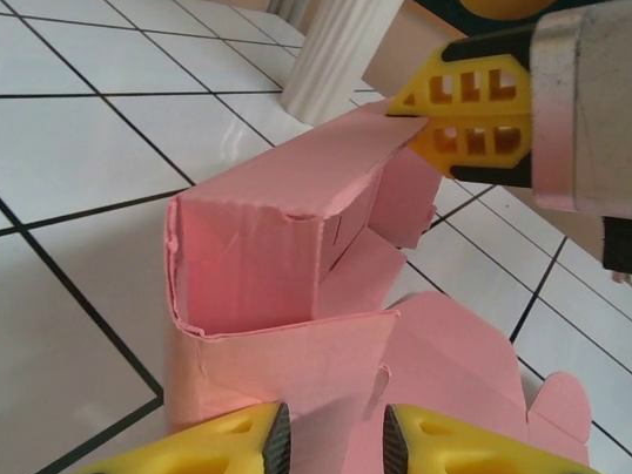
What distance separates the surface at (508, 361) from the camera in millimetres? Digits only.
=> 283
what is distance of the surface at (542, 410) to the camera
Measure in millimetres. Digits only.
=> 259
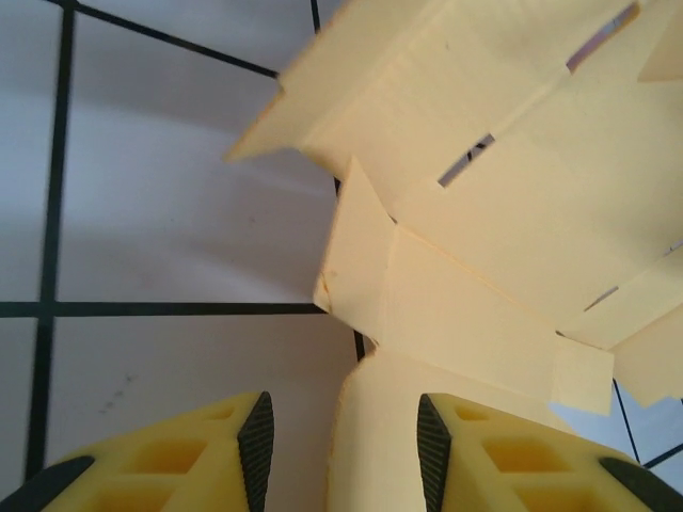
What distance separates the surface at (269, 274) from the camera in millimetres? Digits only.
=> 148
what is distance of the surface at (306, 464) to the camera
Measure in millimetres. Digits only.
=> 135
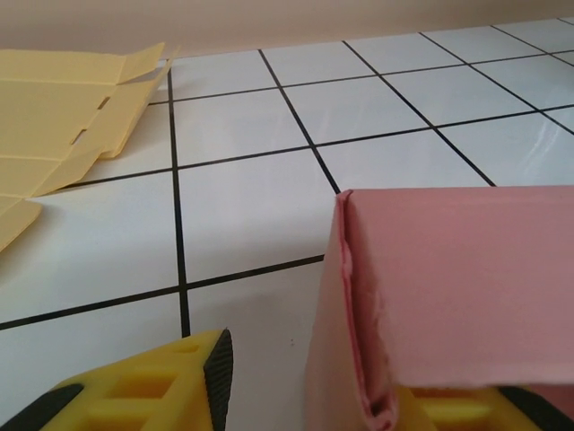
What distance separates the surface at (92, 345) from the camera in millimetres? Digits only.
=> 156
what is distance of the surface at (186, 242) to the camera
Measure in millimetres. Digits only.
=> 198
